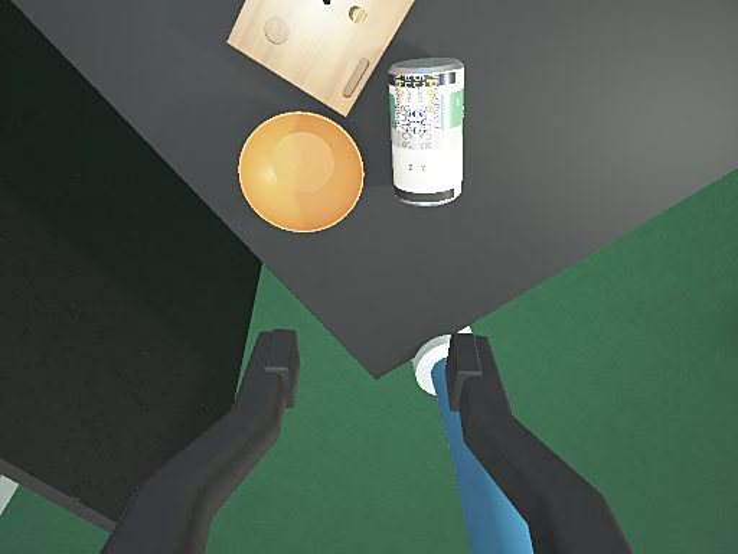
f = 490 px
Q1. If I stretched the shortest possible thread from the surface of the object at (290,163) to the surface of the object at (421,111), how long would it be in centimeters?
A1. ~3 centimetres.

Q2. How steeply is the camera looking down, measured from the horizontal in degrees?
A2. ~59°.

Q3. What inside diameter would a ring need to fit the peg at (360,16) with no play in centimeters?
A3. ~1 centimetre.

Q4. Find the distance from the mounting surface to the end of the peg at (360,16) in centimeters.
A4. ~5 centimetres.

